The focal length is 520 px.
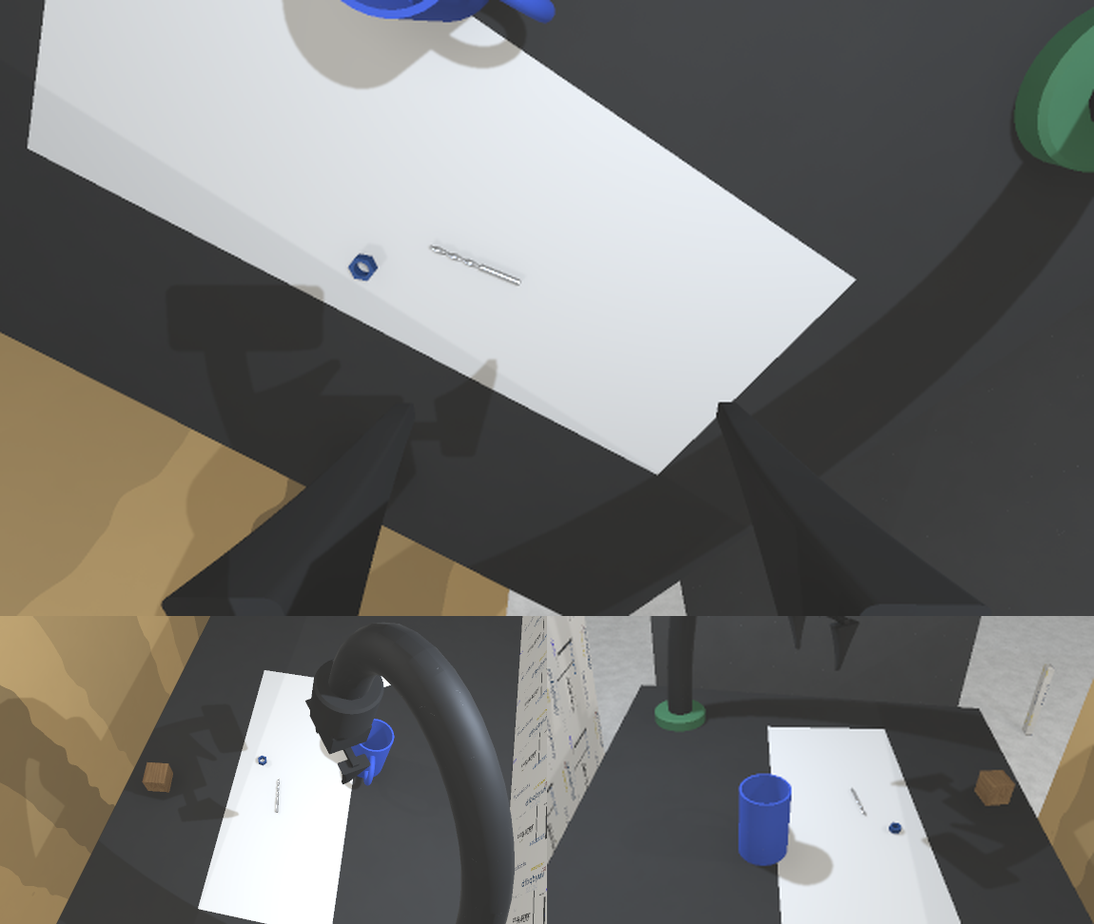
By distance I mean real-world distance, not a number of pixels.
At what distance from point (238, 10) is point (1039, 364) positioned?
730 mm

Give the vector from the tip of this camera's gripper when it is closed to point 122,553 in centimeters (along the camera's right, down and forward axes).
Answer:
(-45.1, 23.1, 41.0)

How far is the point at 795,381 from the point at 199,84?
45.4cm

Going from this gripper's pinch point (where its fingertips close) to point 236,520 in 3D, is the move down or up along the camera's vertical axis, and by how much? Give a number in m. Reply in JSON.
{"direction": "down", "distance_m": 0.234}

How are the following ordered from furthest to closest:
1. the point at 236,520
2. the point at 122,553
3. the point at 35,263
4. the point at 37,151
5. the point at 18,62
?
the point at 236,520
the point at 122,553
the point at 35,263
the point at 37,151
the point at 18,62

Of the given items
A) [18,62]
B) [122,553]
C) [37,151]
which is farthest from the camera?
[122,553]

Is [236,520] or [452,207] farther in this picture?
[236,520]

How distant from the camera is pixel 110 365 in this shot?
42.5 centimetres

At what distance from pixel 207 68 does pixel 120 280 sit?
0.18 m

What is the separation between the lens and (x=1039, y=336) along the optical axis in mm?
527

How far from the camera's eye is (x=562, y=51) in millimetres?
301

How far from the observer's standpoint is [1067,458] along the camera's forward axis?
45.2 centimetres

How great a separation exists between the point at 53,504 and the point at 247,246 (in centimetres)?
42.6

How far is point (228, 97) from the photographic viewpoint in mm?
322

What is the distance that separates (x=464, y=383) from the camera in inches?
16.40

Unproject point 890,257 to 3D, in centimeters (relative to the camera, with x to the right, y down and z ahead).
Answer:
(23.0, -3.4, 35.0)

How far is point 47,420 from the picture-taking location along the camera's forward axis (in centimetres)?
59.2

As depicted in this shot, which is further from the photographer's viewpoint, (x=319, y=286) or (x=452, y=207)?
(x=319, y=286)

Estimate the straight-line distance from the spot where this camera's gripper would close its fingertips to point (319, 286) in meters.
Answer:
0.30

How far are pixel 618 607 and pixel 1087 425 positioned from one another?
0.46 meters

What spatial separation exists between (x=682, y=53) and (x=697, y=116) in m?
0.04

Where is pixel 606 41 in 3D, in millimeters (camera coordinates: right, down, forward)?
(35, -152, 298)

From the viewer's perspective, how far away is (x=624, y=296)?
373 mm

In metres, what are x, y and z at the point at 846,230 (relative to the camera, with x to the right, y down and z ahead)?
(0.196, -0.051, 0.343)

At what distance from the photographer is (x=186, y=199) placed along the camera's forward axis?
1.163 feet
